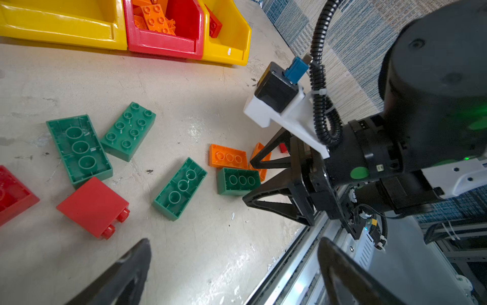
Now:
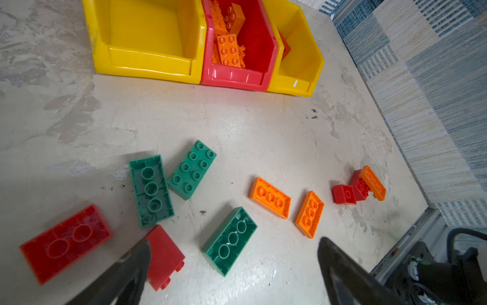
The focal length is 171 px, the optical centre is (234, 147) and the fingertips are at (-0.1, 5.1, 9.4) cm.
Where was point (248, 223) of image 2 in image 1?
[198, 171]
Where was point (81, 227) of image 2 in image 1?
out of view
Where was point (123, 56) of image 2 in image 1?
[23, 16]
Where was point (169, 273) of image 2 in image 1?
[110, 221]
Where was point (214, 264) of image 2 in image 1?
[165, 208]
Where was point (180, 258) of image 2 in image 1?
[122, 206]
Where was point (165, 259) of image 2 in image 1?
[104, 207]
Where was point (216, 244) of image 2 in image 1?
[165, 191]
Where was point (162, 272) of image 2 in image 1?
[102, 219]
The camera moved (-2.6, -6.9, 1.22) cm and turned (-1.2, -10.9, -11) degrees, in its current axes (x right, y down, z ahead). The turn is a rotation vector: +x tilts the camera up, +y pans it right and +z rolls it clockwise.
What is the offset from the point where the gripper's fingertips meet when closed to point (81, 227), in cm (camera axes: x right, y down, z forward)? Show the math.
Same point in image 1: out of view, so can't triangulate
Depth ≈ 14.5 cm
Right of the camera ≈ -13.0 cm
Down from the camera ≈ 6.4 cm
From the fingertips = (right, down, depth) - fingertips = (-13.0, 6.4, 14.5) - (-0.1, 5.1, 9.4) = (-12.9, 1.3, 5.1) cm
Between the fingers? no
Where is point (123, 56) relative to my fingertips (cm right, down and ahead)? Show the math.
Same point in image 1: (23, 16)
Lens distortion: small
Corrected for the turn = (23, 16) rotated by (1.2, 10.9, 11) degrees = (110, 4)
Shift in y = 4 - 56 = -52 px
Pixels from centre = 4 - 147 = -143 px
Depth = (focal length × move down - pixels from centre × move ahead) / shift = (171 × (-6.9) - (-143) × 1.22) / (-52) = (-1179.9 - (-174.46)) / (-52) = -1005.44 / (-52) = 19.3 cm
Right of the camera ≈ -12.5 cm
Down from the camera ≈ -9.6 cm
From the fingertips = (right, down, depth) - fingertips = (-12.5, -9.6, 19.3) - (-0.1, 5.1, 9.4) = (-12.4, -14.7, 9.9) cm
Between the fingers? no
